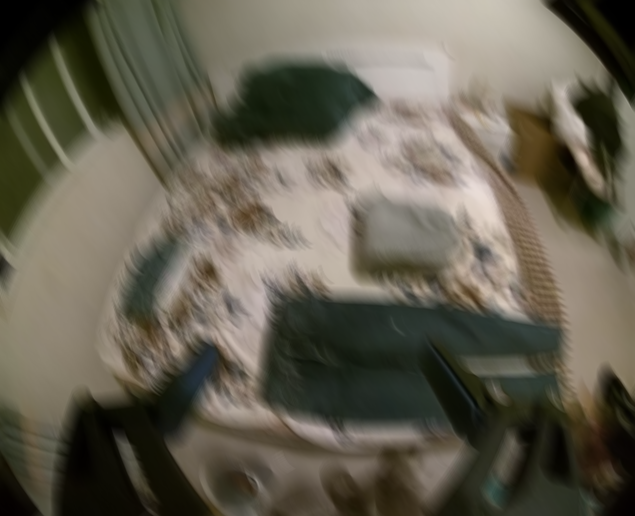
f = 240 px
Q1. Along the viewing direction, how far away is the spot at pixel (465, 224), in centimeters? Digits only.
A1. 72.4

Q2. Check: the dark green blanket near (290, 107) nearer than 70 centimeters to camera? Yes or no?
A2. no

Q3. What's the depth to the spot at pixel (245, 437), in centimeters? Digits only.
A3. 85.2

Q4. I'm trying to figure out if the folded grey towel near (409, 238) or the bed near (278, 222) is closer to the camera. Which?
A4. folded grey towel

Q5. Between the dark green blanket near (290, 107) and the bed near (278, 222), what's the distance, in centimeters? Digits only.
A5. 74.7

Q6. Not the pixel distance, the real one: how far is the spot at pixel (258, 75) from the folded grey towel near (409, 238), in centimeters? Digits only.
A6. 137.4

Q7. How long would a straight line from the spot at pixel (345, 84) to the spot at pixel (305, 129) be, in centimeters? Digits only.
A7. 51.5

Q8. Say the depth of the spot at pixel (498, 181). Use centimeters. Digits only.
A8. 80.6

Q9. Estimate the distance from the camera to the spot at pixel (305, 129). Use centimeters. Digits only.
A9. 108.7

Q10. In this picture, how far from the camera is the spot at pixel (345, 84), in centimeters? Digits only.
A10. 119.9

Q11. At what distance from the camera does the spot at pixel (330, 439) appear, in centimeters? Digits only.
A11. 49.8

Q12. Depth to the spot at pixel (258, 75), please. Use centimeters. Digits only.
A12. 112.9

